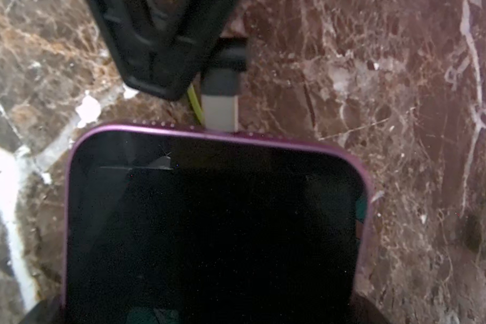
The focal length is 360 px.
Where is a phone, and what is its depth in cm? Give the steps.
Position in the image: (213, 244)
Endpoints: (64, 272), (352, 283)
Apparent size = √((352 − 64)² + (283 − 272)²) = 288 px
True size ≈ 6.9 cm
Depth = focal length × true size / apparent size = 360 × 6.9 / 288 = 8.6 cm
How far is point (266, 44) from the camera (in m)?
0.143
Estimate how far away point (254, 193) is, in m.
0.084
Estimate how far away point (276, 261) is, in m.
0.086
